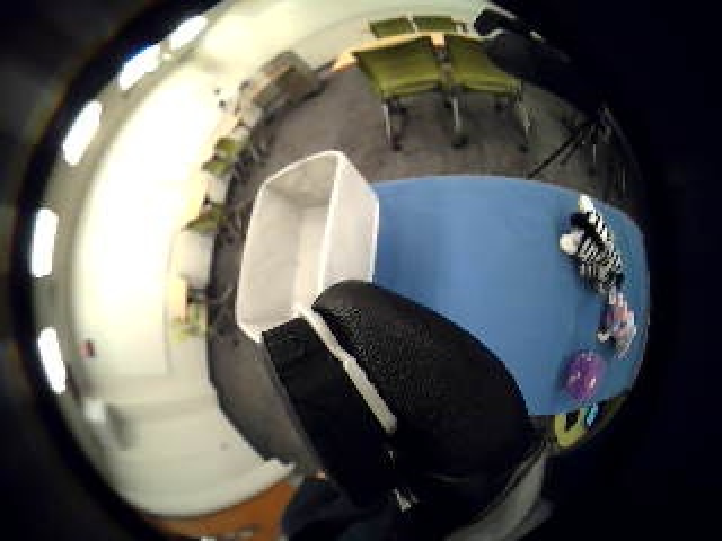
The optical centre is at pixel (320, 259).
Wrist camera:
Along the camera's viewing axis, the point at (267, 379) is 1.49m out.
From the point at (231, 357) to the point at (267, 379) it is 0.77m.
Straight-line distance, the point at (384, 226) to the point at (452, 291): 0.19m.
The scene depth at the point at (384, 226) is 0.36m.
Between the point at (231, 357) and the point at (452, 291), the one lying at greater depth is the point at (231, 357).
